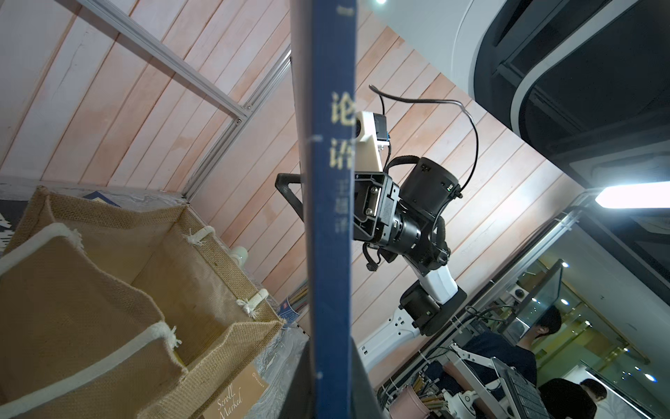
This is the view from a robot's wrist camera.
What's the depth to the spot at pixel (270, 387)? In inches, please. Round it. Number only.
21

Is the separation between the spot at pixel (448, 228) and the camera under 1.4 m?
Yes

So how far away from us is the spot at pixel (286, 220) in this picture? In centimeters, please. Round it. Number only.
89

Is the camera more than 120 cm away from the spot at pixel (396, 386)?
No

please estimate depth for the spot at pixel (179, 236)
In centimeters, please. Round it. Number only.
39

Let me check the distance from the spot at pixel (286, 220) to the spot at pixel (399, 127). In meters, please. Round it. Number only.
0.51

